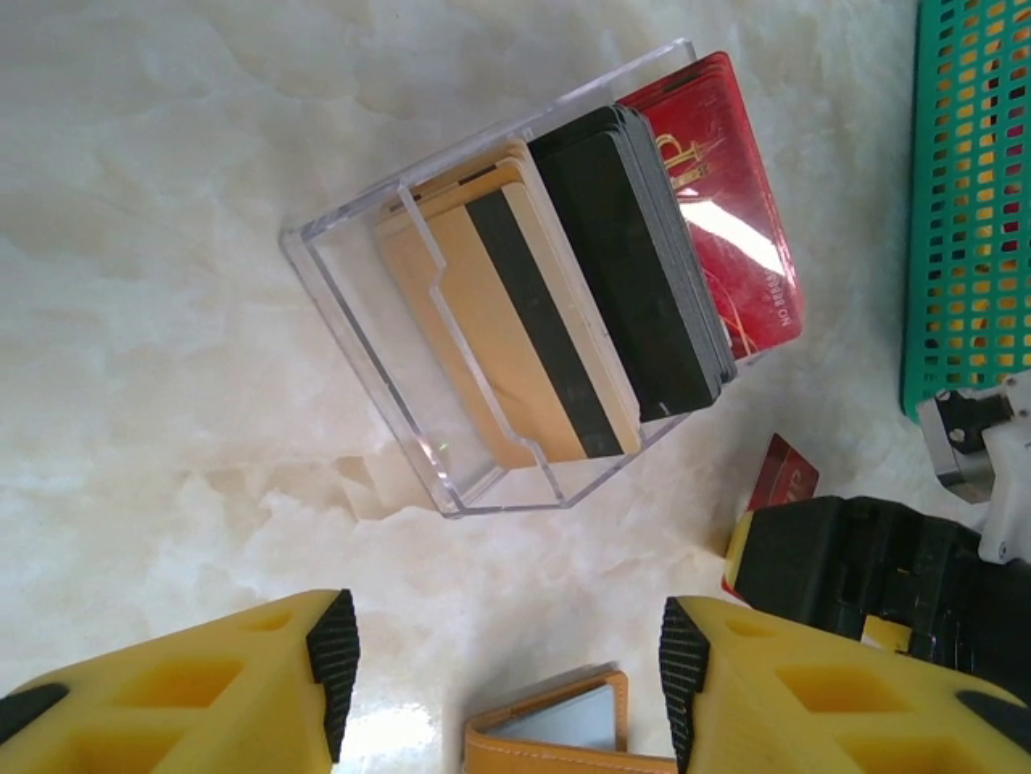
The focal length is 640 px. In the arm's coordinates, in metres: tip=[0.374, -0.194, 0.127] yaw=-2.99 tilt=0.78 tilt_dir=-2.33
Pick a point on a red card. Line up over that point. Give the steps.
Red card: pixel (696, 113)
Spot straight below the gripper: (273, 508)
Gap right in the picture: about 0.097 m
Gap up in the picture: about 0.115 m
Picture right, in the arm's axes = (cos(yaw), sin(yaw)) = (cos(-2.99), sin(-2.99)) = (-0.989, -0.151)
Picture up, in the arm's axes = (-sin(yaw), cos(yaw)) = (0.151, -0.989)
Move = gap right * picture right + gap up * picture up = 0.097 * (-0.989, -0.151) + 0.115 * (0.151, -0.989) = (-0.079, -0.128) m
Goal = tip + move = (0.374, -0.194) + (-0.079, -0.128) = (0.295, -0.322) m
Length of the move = sqrt((-0.079)^2 + (-0.128)^2) = 0.150 m
Lined up to begin with (within 0.02 m)? 0.150 >= 0.02, so no
